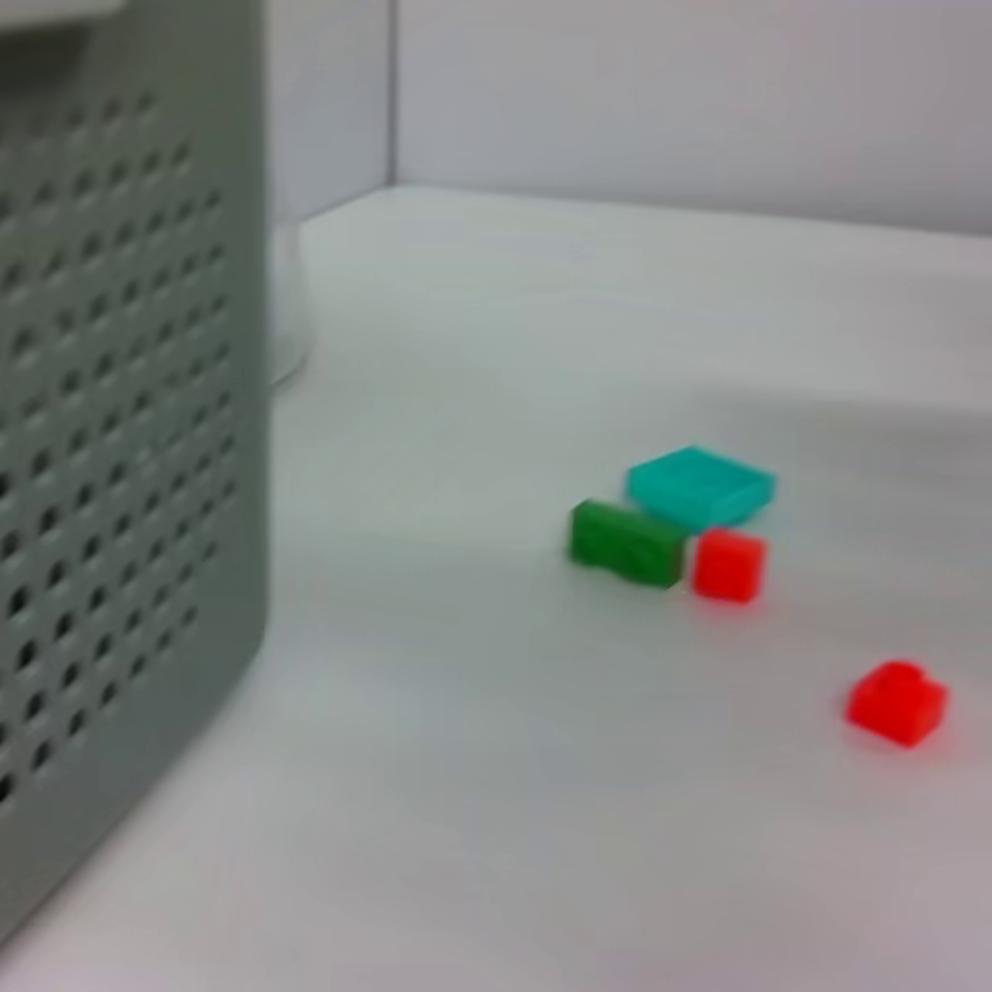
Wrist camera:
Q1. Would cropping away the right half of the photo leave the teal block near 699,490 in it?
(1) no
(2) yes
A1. 1

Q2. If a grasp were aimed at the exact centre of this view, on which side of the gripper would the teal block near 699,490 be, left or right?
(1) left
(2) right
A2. 2

